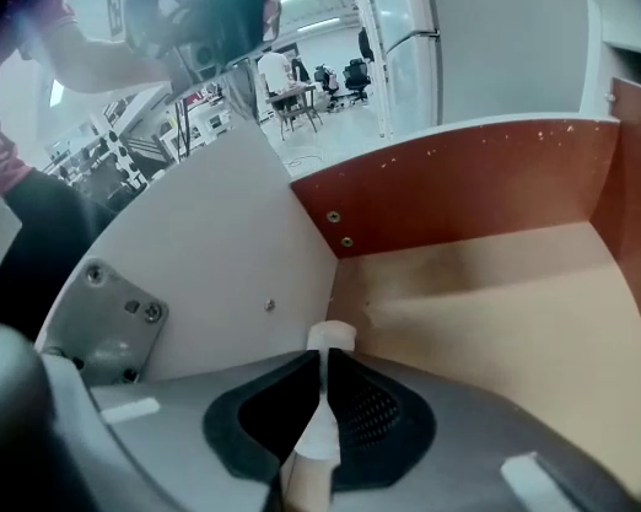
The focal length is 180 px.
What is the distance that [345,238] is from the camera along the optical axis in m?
0.175

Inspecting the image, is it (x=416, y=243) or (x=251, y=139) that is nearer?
(x=251, y=139)

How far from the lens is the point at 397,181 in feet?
0.393

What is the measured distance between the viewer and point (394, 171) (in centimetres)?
11.5

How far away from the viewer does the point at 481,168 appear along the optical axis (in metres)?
0.094

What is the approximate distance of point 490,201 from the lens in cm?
10.9

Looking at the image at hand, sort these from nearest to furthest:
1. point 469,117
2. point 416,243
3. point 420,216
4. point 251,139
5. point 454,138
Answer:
point 454,138, point 251,139, point 420,216, point 416,243, point 469,117

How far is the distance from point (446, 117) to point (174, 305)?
1.846 feet

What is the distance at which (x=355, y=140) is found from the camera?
63.97 inches

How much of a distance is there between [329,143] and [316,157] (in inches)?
13.95

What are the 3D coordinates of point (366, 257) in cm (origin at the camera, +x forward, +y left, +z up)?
(18.5, -4.7, -0.1)

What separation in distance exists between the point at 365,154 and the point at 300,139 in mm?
2568

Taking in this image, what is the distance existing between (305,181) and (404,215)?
83 millimetres

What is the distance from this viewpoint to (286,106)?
8.247ft

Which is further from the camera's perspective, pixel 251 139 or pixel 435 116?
pixel 435 116

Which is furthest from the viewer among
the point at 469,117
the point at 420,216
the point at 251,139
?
the point at 469,117

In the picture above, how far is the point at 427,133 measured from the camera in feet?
0.304

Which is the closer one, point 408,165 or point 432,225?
point 408,165

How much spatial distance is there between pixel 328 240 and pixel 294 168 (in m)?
1.648

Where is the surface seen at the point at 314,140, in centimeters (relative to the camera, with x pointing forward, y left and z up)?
(198.9, 7.0, 135.1)

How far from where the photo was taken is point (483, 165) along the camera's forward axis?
0.092 meters

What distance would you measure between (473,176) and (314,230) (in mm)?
132

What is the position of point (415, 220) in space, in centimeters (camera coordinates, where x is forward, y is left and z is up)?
(14.1, -7.8, 3.0)
